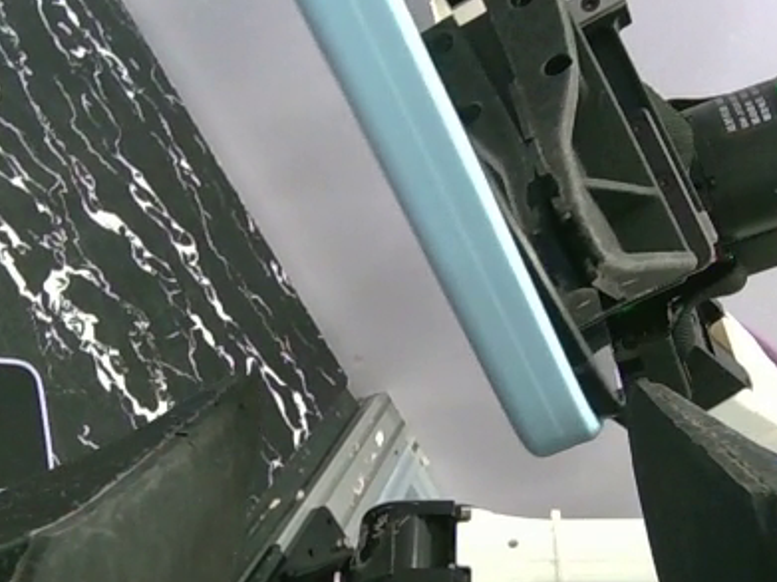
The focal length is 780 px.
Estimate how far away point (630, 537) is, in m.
0.500
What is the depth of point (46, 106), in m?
0.551
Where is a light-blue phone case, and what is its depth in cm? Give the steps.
Pixel: (412, 159)
Opposite edges: (368, 142), (448, 98)
Size in pixels = √((448 - 368)² + (142 - 98)²) = 91 px
Actual size ≈ 1.2 cm
Depth = focal length × actual size / size in pixels = 780 × 1.2 / 91 = 10.3 cm
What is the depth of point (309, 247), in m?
0.759
